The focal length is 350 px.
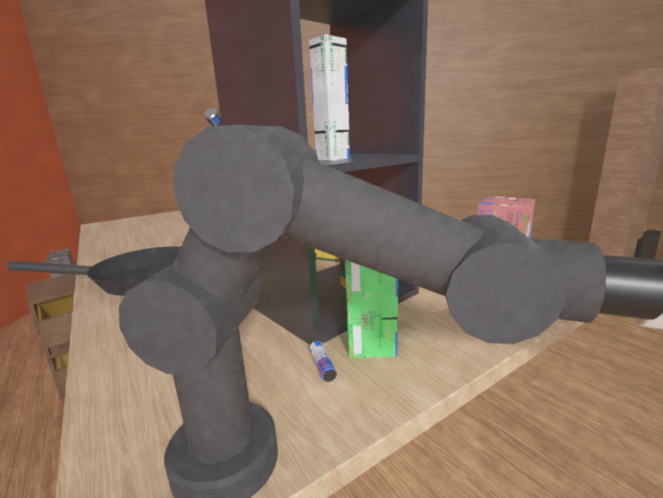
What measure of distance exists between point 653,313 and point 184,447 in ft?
1.33

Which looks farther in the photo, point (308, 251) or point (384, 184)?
point (384, 184)

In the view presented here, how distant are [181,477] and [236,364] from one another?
0.353ft

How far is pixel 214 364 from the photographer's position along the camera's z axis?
0.29 metres

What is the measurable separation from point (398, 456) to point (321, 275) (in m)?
0.97

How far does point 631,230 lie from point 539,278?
8.386 ft

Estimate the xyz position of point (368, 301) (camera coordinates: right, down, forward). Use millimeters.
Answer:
(51, 73, 490)

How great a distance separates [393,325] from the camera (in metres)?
0.50

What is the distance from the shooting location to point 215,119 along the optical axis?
4.320ft

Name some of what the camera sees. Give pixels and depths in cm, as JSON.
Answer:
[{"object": "box", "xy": [371, 312], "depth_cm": 49.5}, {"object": "battery", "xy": [323, 362], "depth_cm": 47.9}, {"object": "pan", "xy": [112, 268], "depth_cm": 88.0}]

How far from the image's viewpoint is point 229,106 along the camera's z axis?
1.862 ft

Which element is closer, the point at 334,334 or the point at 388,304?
the point at 388,304

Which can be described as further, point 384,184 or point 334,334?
point 384,184

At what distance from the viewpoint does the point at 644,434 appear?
139.8 cm

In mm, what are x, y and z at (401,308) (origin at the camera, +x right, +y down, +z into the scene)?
(131, 111, 658)

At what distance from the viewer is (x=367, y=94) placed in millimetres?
677

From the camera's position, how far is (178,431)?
0.36 m

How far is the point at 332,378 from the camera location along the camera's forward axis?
0.47 m
